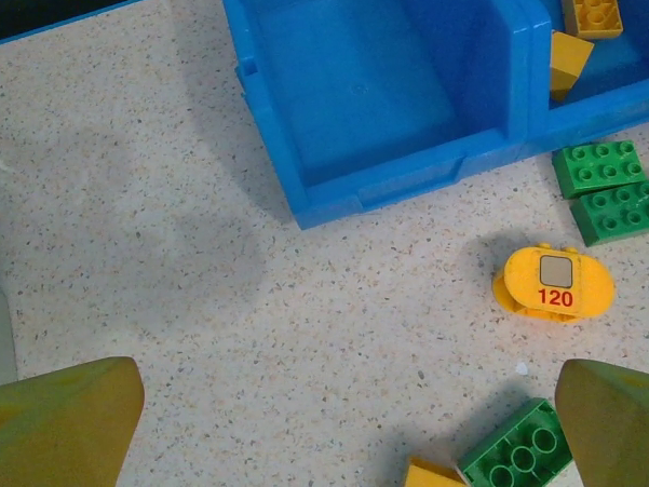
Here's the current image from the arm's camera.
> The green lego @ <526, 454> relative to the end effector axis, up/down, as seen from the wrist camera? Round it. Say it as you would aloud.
down: fifteen centimetres
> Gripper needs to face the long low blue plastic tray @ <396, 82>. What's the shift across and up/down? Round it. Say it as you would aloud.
right: four centimetres / up: two centimetres
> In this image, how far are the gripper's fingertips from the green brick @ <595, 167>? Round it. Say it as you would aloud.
twenty-seven centimetres
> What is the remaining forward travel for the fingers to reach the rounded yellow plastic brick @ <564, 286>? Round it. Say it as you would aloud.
fourteen centimetres
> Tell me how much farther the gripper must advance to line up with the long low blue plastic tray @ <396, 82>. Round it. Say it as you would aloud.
twenty-nine centimetres
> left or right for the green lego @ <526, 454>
right
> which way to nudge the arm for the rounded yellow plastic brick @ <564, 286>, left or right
right
